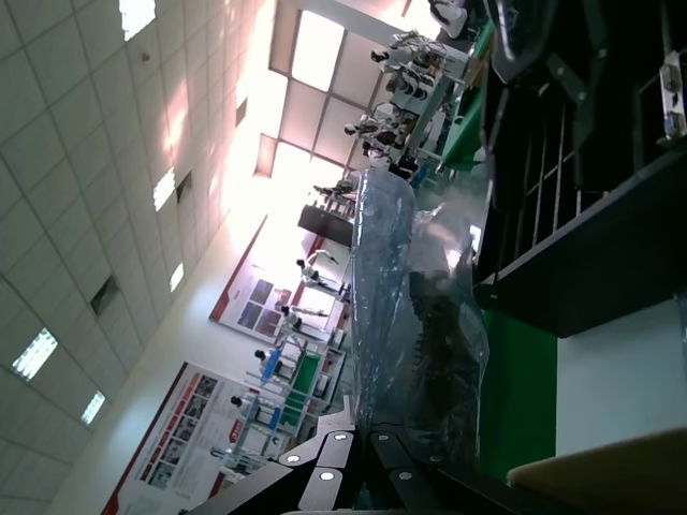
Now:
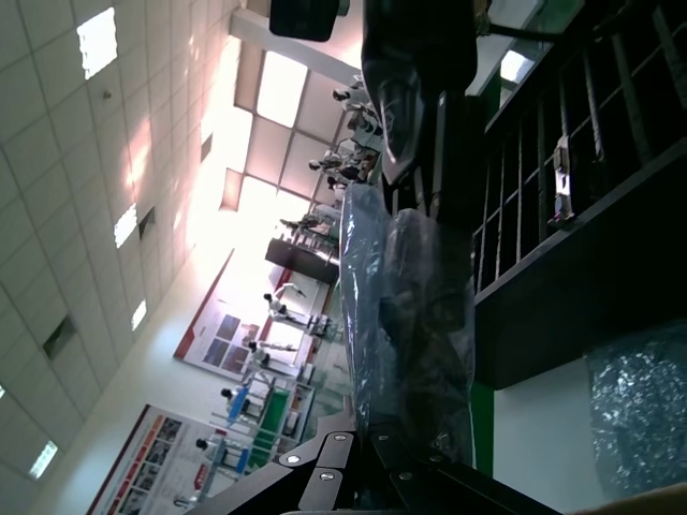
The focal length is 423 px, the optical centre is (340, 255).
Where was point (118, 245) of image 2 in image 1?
[157, 208]
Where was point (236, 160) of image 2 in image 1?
[270, 125]
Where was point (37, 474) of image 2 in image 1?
[87, 420]
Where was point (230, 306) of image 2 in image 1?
[263, 271]
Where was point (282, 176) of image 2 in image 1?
[316, 142]
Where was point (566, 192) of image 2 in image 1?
[678, 110]
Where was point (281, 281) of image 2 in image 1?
[314, 248]
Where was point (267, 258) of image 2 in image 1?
[300, 224]
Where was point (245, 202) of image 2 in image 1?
[278, 168]
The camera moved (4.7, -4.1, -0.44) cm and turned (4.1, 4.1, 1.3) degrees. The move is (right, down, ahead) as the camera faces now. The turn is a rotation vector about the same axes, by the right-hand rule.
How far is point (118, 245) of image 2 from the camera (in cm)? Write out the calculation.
Match in image 1: (157, 208)
Lens distortion: small
With the camera's turn undone = (157, 208) rotated by (-4.1, -4.1, -1.3) degrees = (120, 242)
Parallax in y = 242 - 245 = -3 px, too small to triangulate
Depth by eye ≈ 592.7 cm
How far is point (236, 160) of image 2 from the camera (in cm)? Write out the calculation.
Match in image 1: (270, 125)
Lens distortion: small
With the camera's turn undone = (270, 125) rotated by (-4.1, -4.1, -1.3) degrees = (238, 158)
Parallax in x = 238 - 236 = 2 px, too small to triangulate
Depth by eye ≈ 885.8 cm
